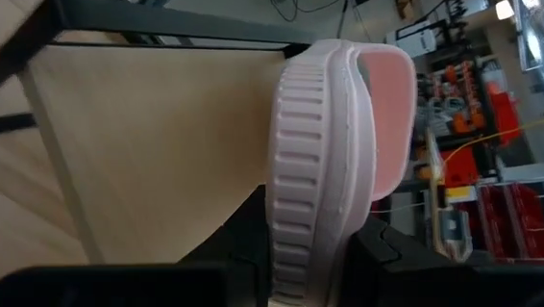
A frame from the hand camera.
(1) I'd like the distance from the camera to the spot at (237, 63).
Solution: I'd say 211 millimetres.
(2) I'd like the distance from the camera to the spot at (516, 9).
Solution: I'd say 4439 millimetres.
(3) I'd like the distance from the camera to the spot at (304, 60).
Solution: I'd say 87 millimetres.
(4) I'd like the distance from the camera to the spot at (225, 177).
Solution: I'd say 179 millimetres.
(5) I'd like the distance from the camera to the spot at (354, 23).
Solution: I'd say 4409 millimetres.
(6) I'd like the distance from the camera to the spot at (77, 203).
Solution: I'd say 113 millimetres.
